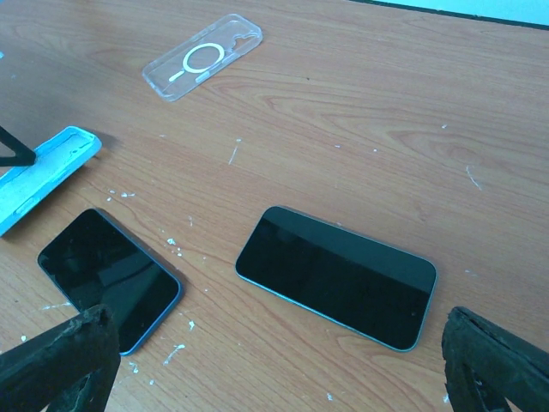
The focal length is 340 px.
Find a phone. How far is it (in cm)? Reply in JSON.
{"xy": [371, 287], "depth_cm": 25.0}
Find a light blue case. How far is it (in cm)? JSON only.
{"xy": [26, 184], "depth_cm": 35.4}
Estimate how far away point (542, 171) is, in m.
0.279
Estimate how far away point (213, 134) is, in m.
0.363
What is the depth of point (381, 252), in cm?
26.1
